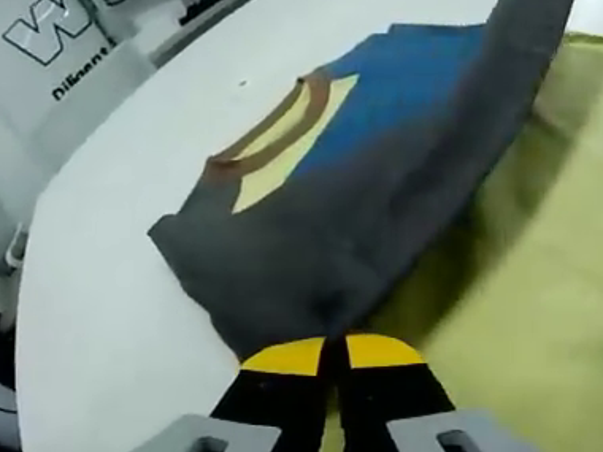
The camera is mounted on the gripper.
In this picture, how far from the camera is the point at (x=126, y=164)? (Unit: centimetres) The depth of the point at (x=126, y=164) is 43.3 centimetres.
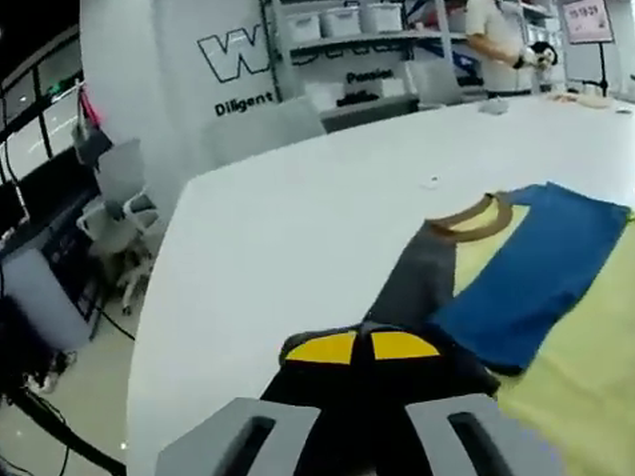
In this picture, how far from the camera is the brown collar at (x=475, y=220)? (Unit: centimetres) The depth of the brown collar at (x=475, y=220) is 30.2 centimetres.
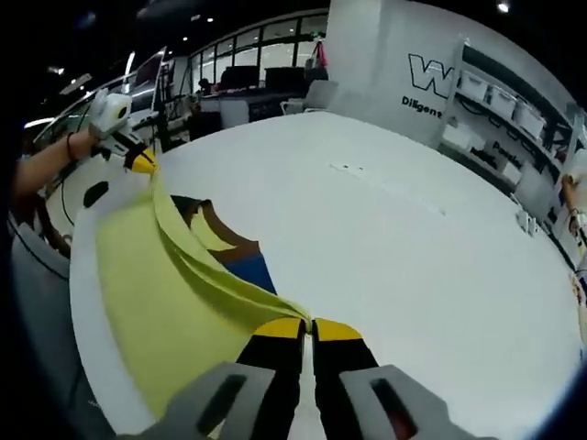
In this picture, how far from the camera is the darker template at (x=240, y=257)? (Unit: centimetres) The depth of the darker template at (x=240, y=257) is 20.5 centimetres.
